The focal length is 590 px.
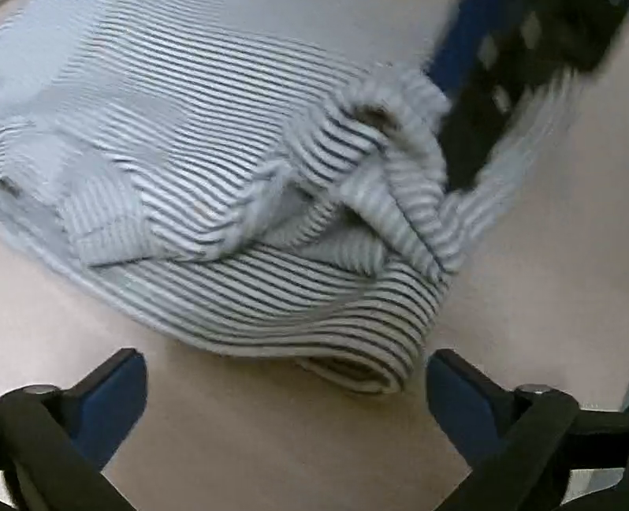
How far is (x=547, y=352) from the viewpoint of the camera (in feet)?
0.544

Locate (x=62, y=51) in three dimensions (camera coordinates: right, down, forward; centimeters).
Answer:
(-12.9, -10.3, 27.1)

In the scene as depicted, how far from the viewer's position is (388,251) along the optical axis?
0.179 meters

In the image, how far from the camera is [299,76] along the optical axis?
0.758 feet

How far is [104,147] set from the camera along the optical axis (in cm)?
22.0

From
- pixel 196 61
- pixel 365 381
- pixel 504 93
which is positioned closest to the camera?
pixel 504 93

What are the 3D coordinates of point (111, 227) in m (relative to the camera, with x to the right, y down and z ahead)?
(-0.072, -0.009, 0.201)

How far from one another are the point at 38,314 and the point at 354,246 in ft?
0.422

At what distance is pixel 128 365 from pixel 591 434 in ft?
0.324

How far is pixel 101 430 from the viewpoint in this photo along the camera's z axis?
11.4cm

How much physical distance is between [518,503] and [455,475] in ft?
0.295

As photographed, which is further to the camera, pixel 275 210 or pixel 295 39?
pixel 295 39

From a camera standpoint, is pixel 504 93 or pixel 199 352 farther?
pixel 199 352

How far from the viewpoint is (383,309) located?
0.556ft

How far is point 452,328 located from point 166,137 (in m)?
0.127

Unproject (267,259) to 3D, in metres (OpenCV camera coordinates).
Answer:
(-0.015, 0.001, 0.191)

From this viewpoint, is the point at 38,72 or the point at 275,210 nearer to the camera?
the point at 275,210

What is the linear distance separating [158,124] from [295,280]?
0.303 ft

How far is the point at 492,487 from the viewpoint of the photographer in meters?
0.071

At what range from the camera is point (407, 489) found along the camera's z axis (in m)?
0.152

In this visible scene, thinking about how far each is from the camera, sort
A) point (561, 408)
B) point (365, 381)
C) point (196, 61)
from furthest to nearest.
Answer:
point (196, 61) > point (365, 381) > point (561, 408)

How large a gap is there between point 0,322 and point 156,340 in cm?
7.7

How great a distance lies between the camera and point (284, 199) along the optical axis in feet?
0.611
